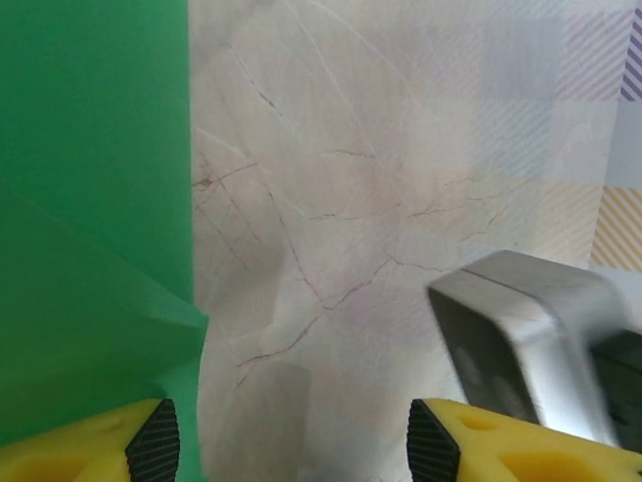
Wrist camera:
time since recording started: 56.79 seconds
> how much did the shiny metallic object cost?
i can't tell its price from a photo.
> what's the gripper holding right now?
it doesn't look like it's holding anything, since the space between its fingers is empty.
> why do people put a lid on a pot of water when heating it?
the lid traps heat so the water boils faster.
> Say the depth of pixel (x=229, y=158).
around 9.9 cm
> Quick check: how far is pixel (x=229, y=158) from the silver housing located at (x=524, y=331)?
around 6.5 cm
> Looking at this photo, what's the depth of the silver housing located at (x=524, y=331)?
around 9.0 cm
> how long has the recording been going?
it's been going for 56.79 seconds.
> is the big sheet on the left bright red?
no, it's green
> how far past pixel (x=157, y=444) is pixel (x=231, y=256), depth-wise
around 2.4 cm
